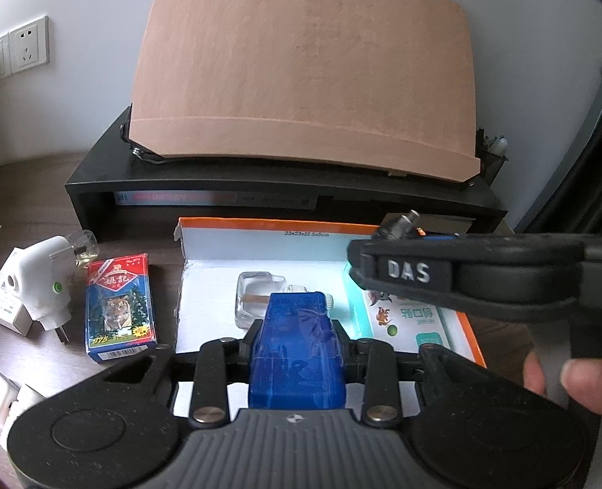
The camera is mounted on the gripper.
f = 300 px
Estimate the camera's range to point 340,155.
Depth: 26.1 centimeters.
Which of point 272,139 and point 292,347 is at the front, depth-wise?
point 292,347
Compute the depth of point 162,104 in camera coordinates.
22.8 centimeters from the camera.
Could you work out the distance between point 272,139 and point 192,51?
Straight line: 12.4 centimeters.
How far back from the lens is point 192,51?
Close to 22.2 centimeters.
